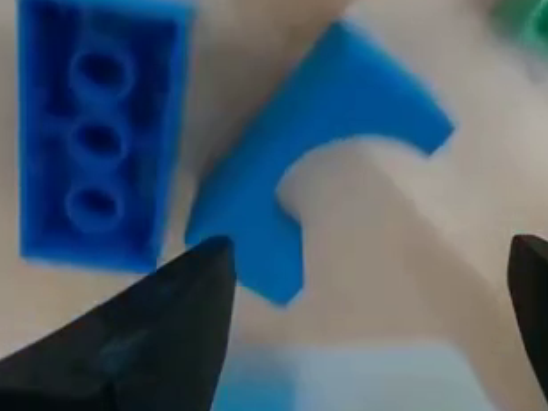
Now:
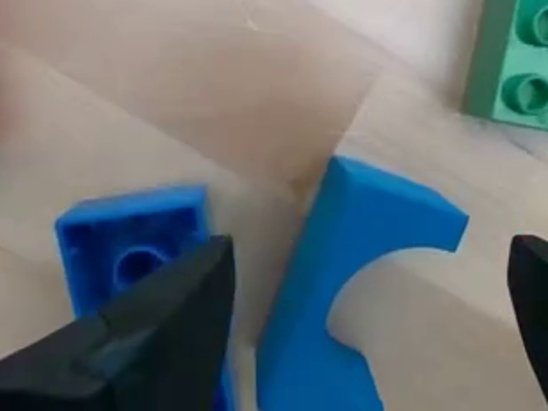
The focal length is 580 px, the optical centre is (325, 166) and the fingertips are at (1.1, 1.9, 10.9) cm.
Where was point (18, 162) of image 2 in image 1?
out of view
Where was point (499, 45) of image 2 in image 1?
out of view
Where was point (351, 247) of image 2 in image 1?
[325, 118]
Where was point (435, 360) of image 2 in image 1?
[368, 250]
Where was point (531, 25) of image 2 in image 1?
out of view
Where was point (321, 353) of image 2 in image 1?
[261, 213]
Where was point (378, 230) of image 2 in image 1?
[357, 110]
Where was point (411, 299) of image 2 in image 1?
[366, 187]
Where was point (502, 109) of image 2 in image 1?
[531, 28]
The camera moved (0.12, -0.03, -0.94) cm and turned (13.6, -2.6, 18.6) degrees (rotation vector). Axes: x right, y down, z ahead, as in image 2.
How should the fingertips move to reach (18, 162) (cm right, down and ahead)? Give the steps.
Same point in image 1: out of view, so can't triangulate
Depth by eye ≈ 14.7 cm
Right of the camera = (x − centre x) × depth / focal length = (18 − 325) × 14.7 / 580 = -7.8 cm
Down from the camera = (y − centre y) × depth / focal length = (162 − 166) × 14.7 / 580 = -0.1 cm
From the fingertips = (right, down, depth) − fingertips = (-7.8, -0.1, 14.7) − (1.1, 1.9, 10.9) = (-8.9, -2.0, 3.8) cm
Would the fingertips close on that exact spot? no
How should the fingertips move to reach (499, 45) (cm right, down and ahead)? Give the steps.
Same point in image 1: out of view, so can't triangulate
Depth by eye ≈ 13.9 cm
Right of the camera = (x − centre x) × depth / focal length = (499 − 325) × 13.9 / 580 = 4.2 cm
Down from the camera = (y − centre y) × depth / focal length = (45 − 166) × 13.9 / 580 = -2.9 cm
From the fingertips = (right, down, depth) − fingertips = (4.2, -2.9, 13.9) − (1.1, 1.9, 10.9) = (3.1, -4.8, 3.0) cm
Would the fingertips close on that exact spot? no
